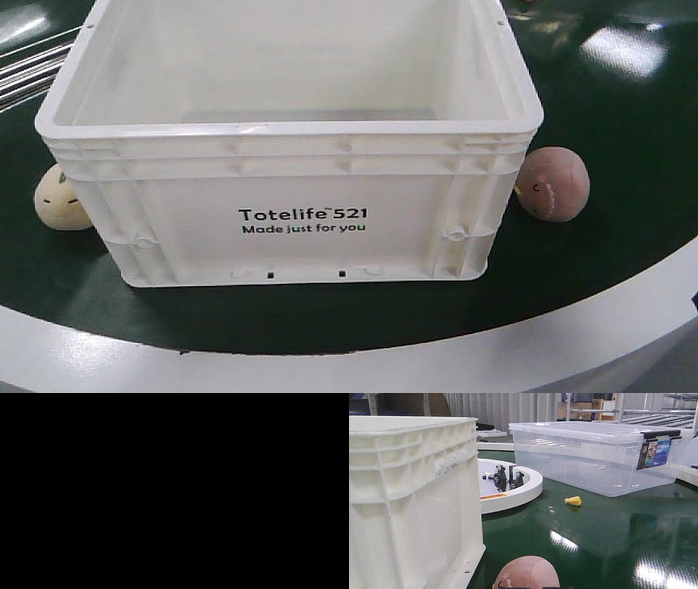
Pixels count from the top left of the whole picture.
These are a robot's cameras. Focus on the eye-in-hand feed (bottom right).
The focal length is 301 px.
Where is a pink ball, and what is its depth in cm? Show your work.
Pixel: (527, 572)
Opposite edges: (499, 574), (559, 583)
Apparent size = √((559 - 499)² + (583 - 574)²) = 61 px
Physical size ≈ 7.4 cm
Distance from the camera = focal length × physical size / apparent size = 301 × 7.4 / 61 = 36.5 cm
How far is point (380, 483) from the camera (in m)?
0.227
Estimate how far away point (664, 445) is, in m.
0.905
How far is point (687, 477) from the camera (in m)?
1.003
